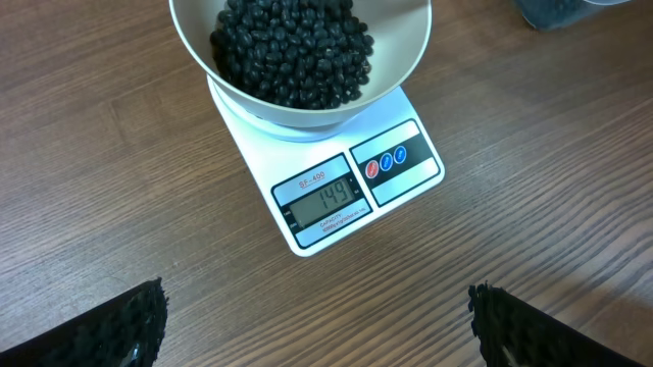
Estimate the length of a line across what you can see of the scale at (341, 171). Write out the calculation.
True size ~ 15.0 cm
Edges: (251, 171), (403, 92)
Size in pixels = sqrt((403 - 251)**2 + (171 - 92)**2) = 171 px
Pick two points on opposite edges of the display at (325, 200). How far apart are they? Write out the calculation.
True size ~ 5.1 cm
Edges: (295, 217), (349, 188)
Size in pixels = sqrt((349 - 295)**2 + (217 - 188)**2) = 61 px
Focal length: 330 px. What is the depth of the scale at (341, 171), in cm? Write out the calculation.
Distance = focal length * true size / size in pixels = 330 * 15.0 / 171 = 28.9 cm
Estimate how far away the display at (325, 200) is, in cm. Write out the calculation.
Distance = focal length * true size / size in pixels = 330 * 5.1 / 61 = 27.6 cm
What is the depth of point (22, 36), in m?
0.281
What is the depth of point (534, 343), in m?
0.073
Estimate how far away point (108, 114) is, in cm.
27.7
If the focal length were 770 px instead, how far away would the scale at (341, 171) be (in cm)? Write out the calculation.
Distance = focal length * true size / size in pixels = 770 * 15.0 / 171 = 67.5 cm
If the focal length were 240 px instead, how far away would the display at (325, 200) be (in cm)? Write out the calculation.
Distance = focal length * true size / size in pixels = 240 * 5.1 / 61 = 20.1 cm
